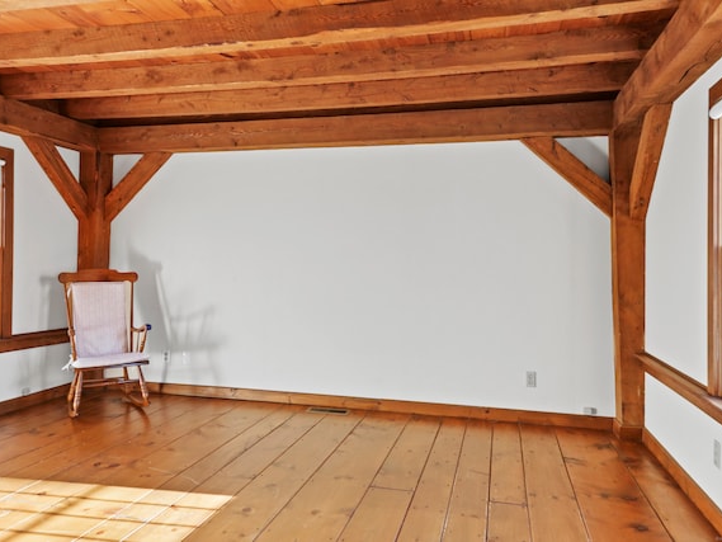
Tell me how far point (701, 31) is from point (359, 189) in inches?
108

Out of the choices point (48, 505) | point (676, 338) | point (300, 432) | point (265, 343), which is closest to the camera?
point (48, 505)

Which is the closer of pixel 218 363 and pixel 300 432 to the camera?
pixel 300 432

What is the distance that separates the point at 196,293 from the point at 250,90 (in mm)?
1904

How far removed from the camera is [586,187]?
4.03 m

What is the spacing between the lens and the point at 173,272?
501cm

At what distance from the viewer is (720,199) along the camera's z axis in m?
2.60

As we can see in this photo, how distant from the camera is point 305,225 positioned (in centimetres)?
469

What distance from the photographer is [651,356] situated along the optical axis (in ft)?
11.9

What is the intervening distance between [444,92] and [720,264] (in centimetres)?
198

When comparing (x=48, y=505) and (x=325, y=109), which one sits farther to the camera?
(x=325, y=109)

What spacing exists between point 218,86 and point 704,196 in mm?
2920

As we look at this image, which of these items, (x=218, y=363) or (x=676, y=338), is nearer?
(x=676, y=338)

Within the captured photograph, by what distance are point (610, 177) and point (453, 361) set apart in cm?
180

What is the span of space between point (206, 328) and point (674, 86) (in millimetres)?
3957

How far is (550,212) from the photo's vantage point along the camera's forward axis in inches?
164

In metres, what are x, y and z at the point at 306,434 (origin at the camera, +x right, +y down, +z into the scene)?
(-0.39, 1.16, 3.86)

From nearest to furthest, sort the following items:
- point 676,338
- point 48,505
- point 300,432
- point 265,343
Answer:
point 48,505 → point 676,338 → point 300,432 → point 265,343

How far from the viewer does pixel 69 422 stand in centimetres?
406

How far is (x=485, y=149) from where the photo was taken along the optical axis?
14.1 ft

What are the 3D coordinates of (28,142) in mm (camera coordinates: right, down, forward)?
(-2735, -1054, 4453)

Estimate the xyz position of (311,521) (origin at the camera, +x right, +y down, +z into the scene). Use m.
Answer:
(-0.23, 1.16, 2.53)

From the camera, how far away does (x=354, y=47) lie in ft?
10.7
